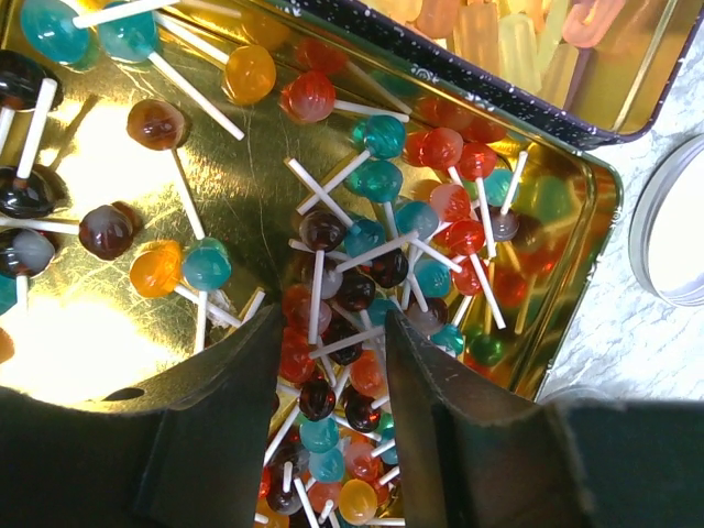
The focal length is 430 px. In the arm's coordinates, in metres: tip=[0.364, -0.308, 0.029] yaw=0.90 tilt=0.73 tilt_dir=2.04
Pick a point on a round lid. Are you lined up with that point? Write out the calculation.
Round lid: pixel (666, 252)
Going straight down, the gripper lands at: (333, 317)
Gap right in the image ≈ 0.177 m
Gap up in the image ≈ 0.012 m
Image right, in the arm's axes = (cos(yaw), sin(yaw)) = (cos(0.90), sin(0.90)) = (0.622, 0.783)
Image up, in the arm's axes = (-sin(yaw), cos(yaw)) = (-0.783, 0.622)
Move = gap right * image right + gap up * image up = 0.177 * (0.622, 0.783) + 0.012 * (-0.783, 0.622) = (0.101, 0.146) m
New position = tip + move = (0.364, -0.308) + (0.101, 0.146) = (0.465, -0.162) m
Length of the move = sqrt(0.101^2 + 0.146^2) = 0.178 m
Lined up (within 0.02 m)? 0.178 >= 0.02, so no
